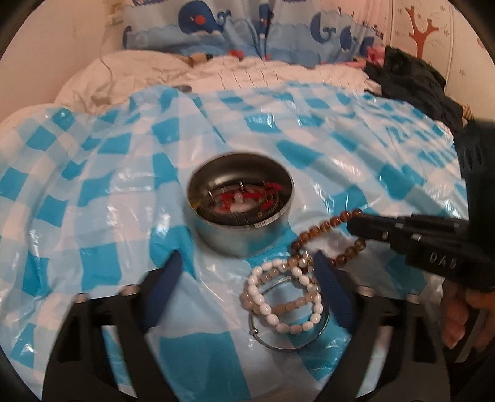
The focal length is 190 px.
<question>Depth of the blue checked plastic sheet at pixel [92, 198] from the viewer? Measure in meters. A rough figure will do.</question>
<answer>It's roughly 0.18 meters from the lens.</answer>
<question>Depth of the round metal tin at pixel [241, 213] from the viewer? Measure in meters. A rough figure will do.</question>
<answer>It's roughly 0.16 meters from the lens.</answer>
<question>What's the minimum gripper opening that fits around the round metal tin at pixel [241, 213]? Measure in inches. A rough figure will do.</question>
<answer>Somewhere near 4 inches.</answer>
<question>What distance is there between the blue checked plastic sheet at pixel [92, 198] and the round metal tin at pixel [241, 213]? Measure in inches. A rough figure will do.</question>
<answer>That's roughly 7 inches.</answer>
